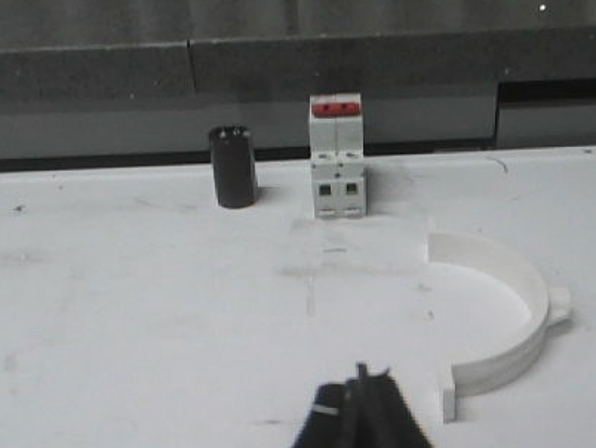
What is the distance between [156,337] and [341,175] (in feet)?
0.520

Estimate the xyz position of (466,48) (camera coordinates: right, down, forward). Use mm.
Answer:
(119, -124, 513)

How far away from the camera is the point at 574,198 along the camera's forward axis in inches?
19.43

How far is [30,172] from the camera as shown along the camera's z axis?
585 millimetres

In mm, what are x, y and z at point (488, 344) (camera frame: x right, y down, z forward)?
(99, 63, 373)

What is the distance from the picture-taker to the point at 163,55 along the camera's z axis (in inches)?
20.75

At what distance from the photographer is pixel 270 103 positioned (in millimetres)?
559

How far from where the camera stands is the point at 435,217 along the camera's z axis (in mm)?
486

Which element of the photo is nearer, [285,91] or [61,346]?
[61,346]

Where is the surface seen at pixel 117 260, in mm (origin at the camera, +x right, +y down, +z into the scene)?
(-113, 23, 470)

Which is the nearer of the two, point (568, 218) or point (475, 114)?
point (568, 218)

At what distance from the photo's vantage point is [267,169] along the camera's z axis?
0.563 m

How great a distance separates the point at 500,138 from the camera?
566 mm

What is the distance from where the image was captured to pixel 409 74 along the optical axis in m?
0.525

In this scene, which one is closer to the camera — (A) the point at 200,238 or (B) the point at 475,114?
(A) the point at 200,238

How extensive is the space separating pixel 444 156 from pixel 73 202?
27.8 cm

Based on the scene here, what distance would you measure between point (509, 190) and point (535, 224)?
0.049 m

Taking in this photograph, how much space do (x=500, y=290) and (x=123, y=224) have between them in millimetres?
255

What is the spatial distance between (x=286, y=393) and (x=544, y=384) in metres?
0.124

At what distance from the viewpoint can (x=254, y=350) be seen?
38.3 centimetres

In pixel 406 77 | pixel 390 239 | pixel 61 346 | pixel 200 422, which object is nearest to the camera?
pixel 200 422

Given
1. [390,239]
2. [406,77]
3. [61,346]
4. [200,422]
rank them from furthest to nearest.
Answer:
[406,77] > [390,239] > [61,346] > [200,422]

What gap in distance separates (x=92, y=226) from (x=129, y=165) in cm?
10.0
